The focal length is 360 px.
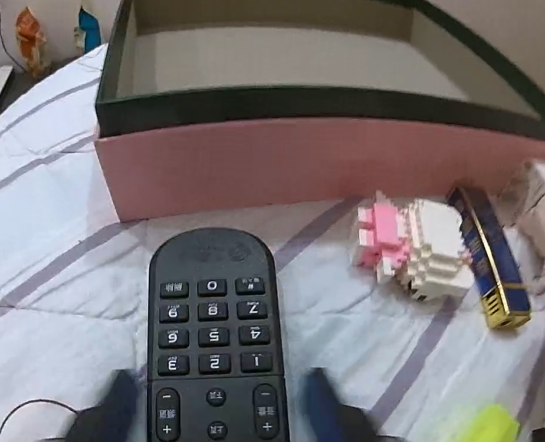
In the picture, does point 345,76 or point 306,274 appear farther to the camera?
point 345,76

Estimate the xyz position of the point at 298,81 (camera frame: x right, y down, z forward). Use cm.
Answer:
(2.0, -9.6, 23.8)

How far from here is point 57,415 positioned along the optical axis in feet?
0.299

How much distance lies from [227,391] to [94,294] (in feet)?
0.213

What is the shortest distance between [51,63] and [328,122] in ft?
3.641

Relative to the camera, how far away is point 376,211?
14.6 centimetres

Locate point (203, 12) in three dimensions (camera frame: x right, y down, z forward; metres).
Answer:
(-0.053, -0.192, 0.288)

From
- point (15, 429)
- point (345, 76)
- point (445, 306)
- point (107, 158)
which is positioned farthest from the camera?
point (345, 76)

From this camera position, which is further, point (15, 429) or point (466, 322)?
point (466, 322)

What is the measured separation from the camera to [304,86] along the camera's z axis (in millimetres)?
125

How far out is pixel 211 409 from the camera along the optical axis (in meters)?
0.092

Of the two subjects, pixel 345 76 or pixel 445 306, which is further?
pixel 345 76

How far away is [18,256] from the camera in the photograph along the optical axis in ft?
0.421

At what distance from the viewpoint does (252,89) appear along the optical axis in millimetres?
121

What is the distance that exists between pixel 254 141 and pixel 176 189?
0.122ft

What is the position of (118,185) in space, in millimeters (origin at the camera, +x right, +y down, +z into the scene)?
(-60, -15, 133)

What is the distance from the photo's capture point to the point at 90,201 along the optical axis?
153 millimetres

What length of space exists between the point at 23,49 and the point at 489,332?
1.121 meters

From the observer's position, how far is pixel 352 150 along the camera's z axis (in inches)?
5.91

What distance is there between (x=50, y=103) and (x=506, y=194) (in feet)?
0.983

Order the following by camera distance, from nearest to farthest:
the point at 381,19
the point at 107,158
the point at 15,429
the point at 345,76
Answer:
the point at 15,429 → the point at 107,158 → the point at 345,76 → the point at 381,19

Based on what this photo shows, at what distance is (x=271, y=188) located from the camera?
15.6 cm

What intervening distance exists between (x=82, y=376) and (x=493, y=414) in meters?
0.151
